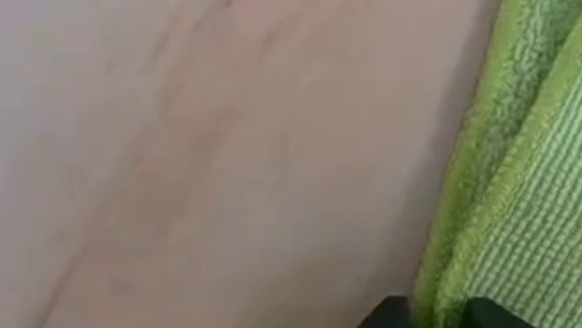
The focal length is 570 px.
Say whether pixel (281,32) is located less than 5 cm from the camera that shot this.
No
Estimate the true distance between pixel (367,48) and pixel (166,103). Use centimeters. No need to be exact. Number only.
4
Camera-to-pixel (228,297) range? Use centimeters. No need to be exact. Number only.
11
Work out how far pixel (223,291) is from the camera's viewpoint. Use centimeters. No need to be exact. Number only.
11
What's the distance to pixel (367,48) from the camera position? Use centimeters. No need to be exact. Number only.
12
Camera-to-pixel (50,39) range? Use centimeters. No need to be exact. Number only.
13
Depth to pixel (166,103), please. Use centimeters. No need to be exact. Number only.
12
